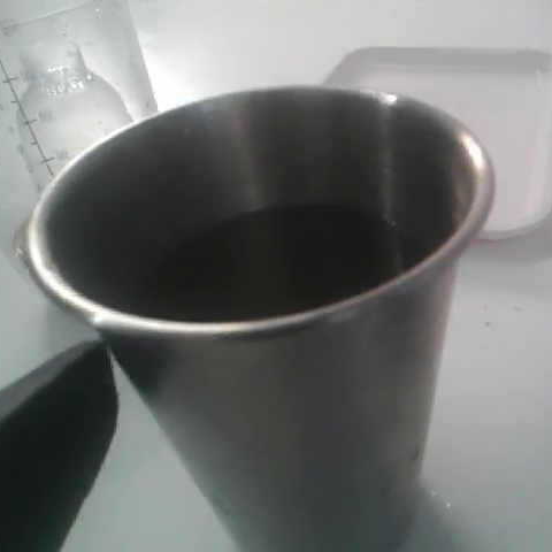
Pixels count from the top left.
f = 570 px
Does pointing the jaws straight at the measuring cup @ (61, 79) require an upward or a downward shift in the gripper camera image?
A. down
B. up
B. up

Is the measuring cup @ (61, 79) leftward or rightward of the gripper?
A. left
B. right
A. left

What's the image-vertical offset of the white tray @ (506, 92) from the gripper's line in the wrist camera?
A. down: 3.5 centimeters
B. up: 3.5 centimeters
B. up: 3.5 centimeters

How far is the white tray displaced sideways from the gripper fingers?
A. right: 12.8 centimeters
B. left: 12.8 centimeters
A. right: 12.8 centimeters

